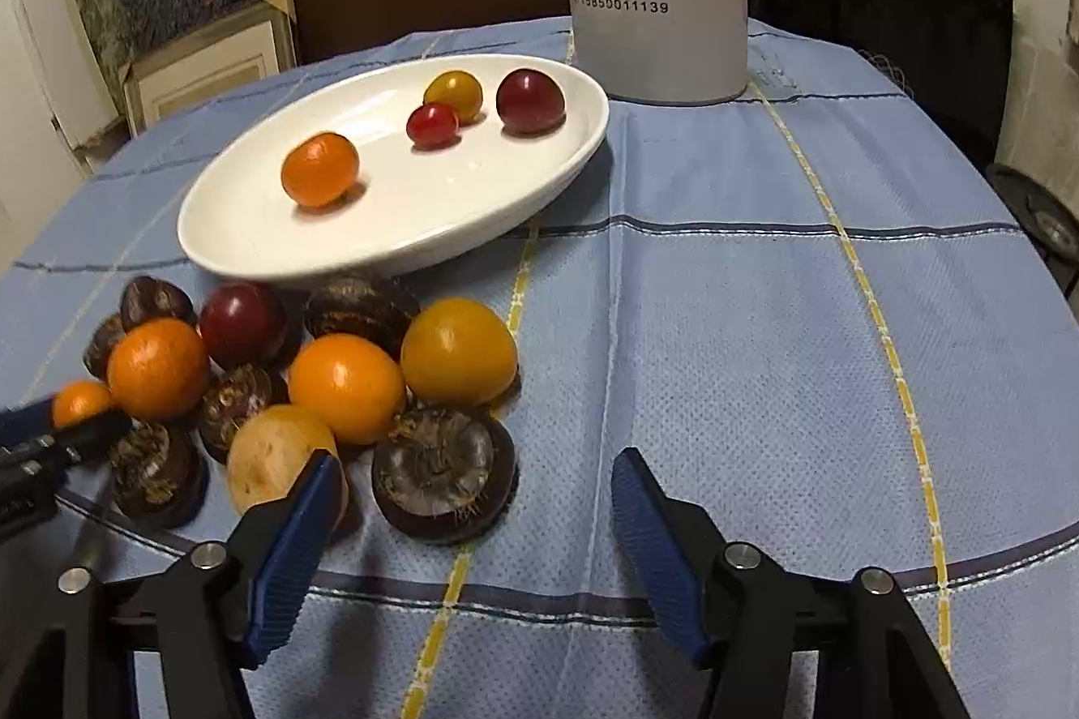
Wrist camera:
- If you listed the objects in the order a Hebrew reader scans a line, which comes first, the red tomato at (432, 126) or the pale yellow round fruit at (270, 451)?
= the red tomato
- In a list sorted by decreasing x-coordinate, would an object exactly at the image centre come after or before the pale yellow round fruit at (270, 451)?
= before
- Of the statements the pale yellow round fruit at (270, 451) is nearer or the red tomato at (432, 126) is nearer, regarding closeness to the lens, which one holds?
= the pale yellow round fruit is nearer
